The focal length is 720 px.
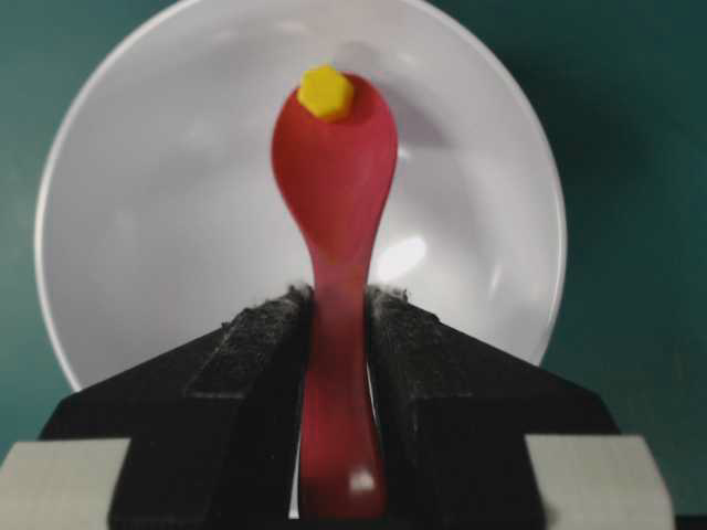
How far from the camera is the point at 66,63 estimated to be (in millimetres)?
280

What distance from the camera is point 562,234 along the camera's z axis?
0.185 m

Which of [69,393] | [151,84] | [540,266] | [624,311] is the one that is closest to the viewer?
[540,266]

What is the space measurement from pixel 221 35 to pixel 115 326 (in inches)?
3.76

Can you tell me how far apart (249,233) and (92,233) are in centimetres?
5.3

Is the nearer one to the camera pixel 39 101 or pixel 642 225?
pixel 642 225

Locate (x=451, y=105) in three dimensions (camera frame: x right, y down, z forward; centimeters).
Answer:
(3.1, -5.1, 21.8)

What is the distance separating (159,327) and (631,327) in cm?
15.9

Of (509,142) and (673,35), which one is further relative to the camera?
(673,35)

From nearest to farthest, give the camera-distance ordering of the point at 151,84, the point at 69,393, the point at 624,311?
the point at 151,84, the point at 624,311, the point at 69,393

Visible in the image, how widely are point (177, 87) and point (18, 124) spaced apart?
0.096 metres

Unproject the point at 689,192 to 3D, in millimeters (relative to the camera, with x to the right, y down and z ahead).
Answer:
(115, -28, 241)

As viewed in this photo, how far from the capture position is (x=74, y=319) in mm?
216

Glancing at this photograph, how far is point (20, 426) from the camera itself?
0.925ft

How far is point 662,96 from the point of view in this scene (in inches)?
9.56

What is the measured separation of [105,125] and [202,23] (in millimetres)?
43

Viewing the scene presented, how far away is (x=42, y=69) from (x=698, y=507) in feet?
0.949

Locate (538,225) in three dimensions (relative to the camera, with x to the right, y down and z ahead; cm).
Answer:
(5.2, -1.3, 19.6)

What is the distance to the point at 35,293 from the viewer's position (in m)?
0.282

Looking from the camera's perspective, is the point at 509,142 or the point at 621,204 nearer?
the point at 509,142

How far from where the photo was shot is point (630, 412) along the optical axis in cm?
24.5

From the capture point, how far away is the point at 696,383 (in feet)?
0.790

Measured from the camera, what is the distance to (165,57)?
0.217 m
